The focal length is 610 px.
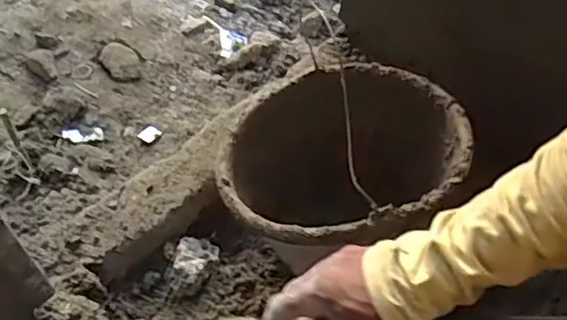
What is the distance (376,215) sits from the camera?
2.026ft

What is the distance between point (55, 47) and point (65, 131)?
0.618 feet

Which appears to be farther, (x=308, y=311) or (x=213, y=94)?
(x=213, y=94)

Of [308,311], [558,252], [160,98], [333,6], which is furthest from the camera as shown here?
[333,6]

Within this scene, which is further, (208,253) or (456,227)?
(208,253)

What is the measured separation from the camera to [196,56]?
3.506 ft

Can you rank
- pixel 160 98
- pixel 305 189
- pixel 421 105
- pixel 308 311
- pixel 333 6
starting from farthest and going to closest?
pixel 333 6 > pixel 160 98 > pixel 305 189 > pixel 421 105 > pixel 308 311

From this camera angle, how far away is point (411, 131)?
79.2cm

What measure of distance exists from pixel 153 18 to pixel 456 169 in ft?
2.165

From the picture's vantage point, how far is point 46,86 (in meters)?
0.988

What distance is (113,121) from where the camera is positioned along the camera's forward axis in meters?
0.953

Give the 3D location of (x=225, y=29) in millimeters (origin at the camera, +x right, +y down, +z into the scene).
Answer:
(-106, -241, 1120)

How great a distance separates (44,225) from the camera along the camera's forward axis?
0.793m

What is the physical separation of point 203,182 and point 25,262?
0.357 meters

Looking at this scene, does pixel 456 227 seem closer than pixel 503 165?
Yes

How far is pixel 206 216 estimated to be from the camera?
832mm

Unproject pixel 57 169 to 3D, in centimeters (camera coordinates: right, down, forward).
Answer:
(-32.4, 1.3, 87.3)

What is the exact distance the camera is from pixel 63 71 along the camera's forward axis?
1.002 meters

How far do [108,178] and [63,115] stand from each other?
14.1 centimetres

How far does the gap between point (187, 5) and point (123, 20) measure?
144 millimetres

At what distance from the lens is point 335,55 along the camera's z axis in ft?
3.174

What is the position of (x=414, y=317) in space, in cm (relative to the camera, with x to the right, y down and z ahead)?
(10.2, 12.3, 47.4)

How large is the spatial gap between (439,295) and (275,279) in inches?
14.46
